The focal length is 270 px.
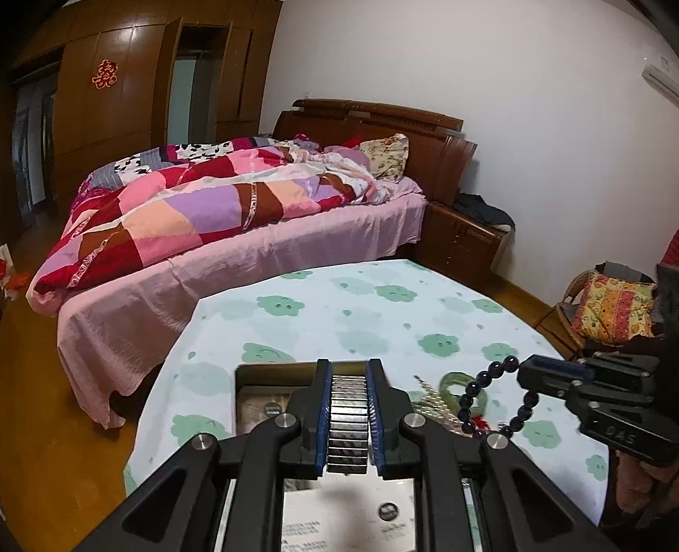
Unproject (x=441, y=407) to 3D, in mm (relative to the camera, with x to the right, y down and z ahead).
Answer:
(118, 150, 274)

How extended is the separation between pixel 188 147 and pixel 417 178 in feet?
5.641

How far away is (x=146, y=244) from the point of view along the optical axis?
64.0 cm

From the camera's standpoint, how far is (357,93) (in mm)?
2089

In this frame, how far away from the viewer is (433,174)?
5.500ft

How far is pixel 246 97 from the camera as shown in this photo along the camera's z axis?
2.745 m

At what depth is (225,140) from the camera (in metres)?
2.822

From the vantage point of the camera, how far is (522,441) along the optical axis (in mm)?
230

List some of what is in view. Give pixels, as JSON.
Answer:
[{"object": "metal link bracelet", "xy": [348, 424]}]

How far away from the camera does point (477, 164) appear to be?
1.652 metres

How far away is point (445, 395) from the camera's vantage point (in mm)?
287

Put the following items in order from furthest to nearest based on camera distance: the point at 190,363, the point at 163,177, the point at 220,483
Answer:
the point at 163,177 → the point at 190,363 → the point at 220,483

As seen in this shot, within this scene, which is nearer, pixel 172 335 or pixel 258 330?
pixel 258 330

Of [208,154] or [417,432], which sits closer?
[417,432]

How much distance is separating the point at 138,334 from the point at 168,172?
65.8 cm

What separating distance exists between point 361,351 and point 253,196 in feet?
2.588

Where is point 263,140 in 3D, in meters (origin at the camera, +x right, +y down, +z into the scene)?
(-0.664, -1.194, 2.123)

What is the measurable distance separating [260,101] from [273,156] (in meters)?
2.396
